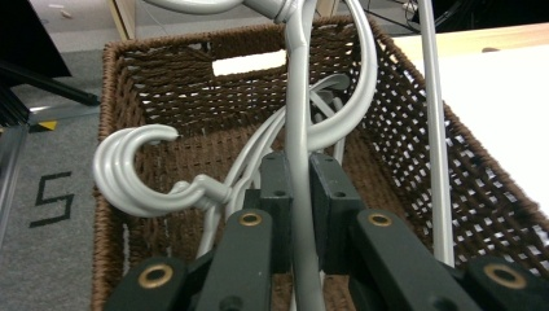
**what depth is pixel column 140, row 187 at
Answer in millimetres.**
Its depth is about 171 millimetres.

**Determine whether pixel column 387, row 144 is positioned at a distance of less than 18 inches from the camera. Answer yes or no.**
yes

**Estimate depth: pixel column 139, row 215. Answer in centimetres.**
Somewhere near 17.2 centimetres.

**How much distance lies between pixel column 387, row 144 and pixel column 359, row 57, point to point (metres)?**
Somewhere around 0.105 metres.

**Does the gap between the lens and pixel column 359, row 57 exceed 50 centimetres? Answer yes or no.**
no

